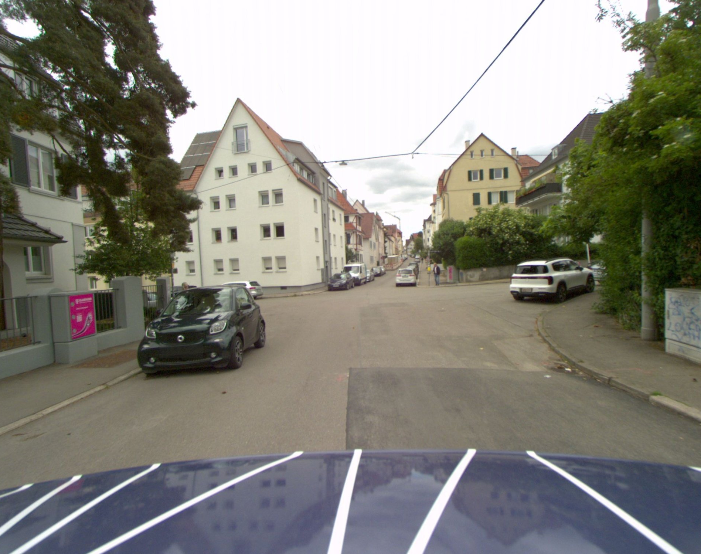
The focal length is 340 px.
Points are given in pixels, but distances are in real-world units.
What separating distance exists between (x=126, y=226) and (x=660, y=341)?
1751 centimetres

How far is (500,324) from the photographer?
9904 mm

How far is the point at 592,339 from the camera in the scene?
745cm

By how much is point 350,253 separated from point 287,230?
1866 cm

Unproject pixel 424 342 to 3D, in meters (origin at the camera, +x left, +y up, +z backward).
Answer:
(-1.77, -1.56, -8.01)

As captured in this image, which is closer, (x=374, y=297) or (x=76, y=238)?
(x=76, y=238)

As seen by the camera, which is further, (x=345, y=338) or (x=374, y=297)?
(x=374, y=297)

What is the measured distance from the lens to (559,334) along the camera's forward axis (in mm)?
8135

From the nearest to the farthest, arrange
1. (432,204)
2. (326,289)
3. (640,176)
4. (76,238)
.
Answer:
(640,176), (76,238), (326,289), (432,204)

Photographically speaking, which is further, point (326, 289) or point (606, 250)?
point (326, 289)

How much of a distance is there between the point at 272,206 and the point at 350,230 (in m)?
23.7

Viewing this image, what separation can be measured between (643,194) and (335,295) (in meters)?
20.6

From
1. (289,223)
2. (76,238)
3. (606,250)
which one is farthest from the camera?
(289,223)

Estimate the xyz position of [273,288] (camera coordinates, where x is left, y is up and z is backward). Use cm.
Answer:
(661, -97, -2924)

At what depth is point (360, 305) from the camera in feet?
55.0

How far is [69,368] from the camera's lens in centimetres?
679

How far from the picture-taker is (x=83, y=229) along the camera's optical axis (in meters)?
15.3

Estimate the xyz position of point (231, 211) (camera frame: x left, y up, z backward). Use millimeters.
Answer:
(10475, 5703, -29977)

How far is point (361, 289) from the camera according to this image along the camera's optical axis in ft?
92.1

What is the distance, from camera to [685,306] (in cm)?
513

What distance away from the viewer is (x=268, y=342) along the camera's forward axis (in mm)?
9383

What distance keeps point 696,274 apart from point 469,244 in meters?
21.5

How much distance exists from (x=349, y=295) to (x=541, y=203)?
24.5 metres
